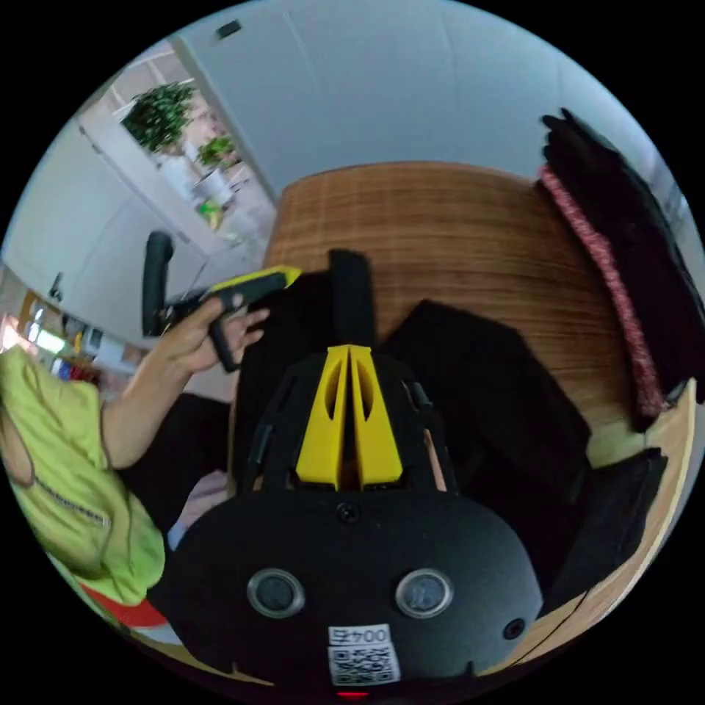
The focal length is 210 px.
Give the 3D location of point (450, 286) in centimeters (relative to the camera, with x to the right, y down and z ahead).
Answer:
(13.9, -10.3, 26.5)

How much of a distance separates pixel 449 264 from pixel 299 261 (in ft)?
0.823

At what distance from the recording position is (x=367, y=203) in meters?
0.343

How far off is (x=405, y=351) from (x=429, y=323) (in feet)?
0.168

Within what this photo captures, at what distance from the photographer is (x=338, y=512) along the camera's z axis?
0.148 ft

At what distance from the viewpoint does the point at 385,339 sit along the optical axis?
26.3 centimetres

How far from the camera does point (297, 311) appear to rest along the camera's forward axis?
0.298 metres

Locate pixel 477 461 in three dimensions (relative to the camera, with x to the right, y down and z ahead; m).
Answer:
(0.141, 0.118, 0.191)

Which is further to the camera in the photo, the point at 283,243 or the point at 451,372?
the point at 283,243

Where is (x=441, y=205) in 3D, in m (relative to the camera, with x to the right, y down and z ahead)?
(0.170, -0.292, 0.310)

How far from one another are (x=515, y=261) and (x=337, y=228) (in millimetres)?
319

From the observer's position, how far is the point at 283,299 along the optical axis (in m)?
0.311

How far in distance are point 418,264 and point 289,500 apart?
32.1cm

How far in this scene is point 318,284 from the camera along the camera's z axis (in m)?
0.305

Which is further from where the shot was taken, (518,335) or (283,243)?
(283,243)

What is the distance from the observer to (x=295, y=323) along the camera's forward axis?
0.960 ft

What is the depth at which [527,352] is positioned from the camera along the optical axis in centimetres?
21.4

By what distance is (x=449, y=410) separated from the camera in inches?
8.45

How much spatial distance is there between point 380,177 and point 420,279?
314 mm

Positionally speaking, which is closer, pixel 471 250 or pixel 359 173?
pixel 471 250

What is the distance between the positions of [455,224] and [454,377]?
27.5cm
